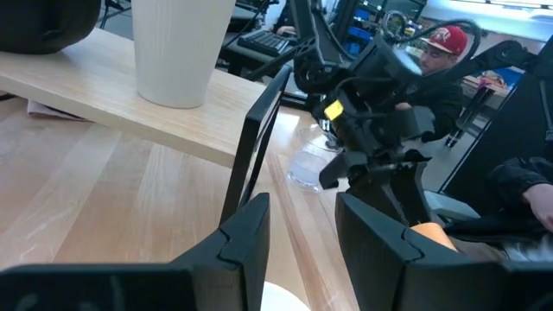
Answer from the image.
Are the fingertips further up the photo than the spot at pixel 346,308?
Yes
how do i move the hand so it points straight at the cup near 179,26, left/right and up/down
Left 3.1 in; up 3.0 in
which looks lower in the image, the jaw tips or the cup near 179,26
The jaw tips
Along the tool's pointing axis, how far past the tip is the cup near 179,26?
About 4.5 in
